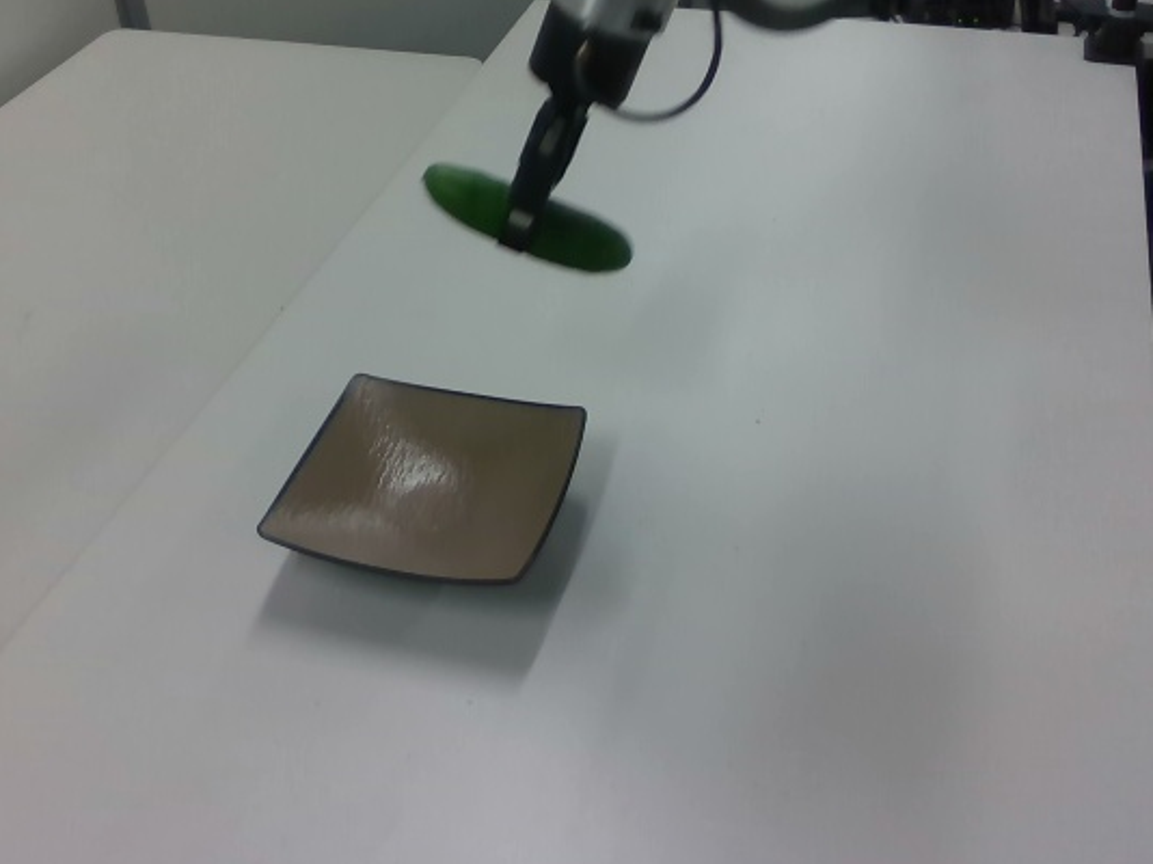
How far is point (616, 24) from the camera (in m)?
0.87
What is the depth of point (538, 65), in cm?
91.1
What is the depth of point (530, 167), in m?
0.91
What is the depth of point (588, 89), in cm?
89.9
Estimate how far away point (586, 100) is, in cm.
90.4
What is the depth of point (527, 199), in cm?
93.2
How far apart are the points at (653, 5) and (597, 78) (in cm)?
6.1
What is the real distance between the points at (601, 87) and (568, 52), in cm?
3.3
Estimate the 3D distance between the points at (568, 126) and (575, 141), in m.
0.03
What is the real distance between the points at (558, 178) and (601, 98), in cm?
6.8
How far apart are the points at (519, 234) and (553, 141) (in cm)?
8.9
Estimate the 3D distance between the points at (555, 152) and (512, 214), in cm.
7.8
